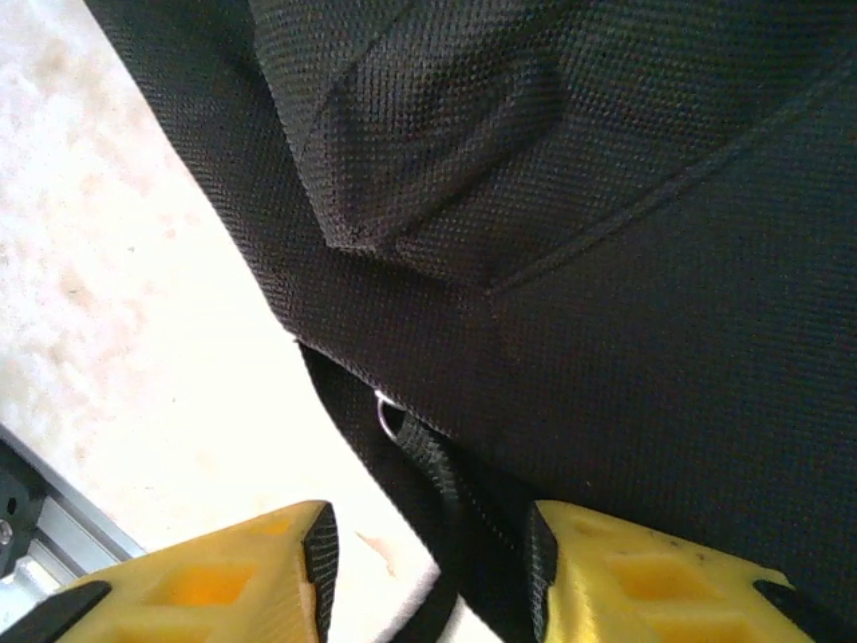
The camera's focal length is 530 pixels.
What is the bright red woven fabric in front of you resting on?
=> The fabric is black; it's on a pale, mottled surface.
what move, relative to the hand itself, reaches the point at <455, 508>
Report lengths in cm. Reply in plain English.
=> To get to the point at <455, 508>: 0.4 cm right, 0.1 cm up and 0.4 cm forward.
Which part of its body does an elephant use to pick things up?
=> An elephant uses its trunk to pick things up.
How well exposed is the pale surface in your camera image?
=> It is overexposed, with parts of it washed out to nearly pure white.
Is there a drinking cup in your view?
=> No, there isn't.
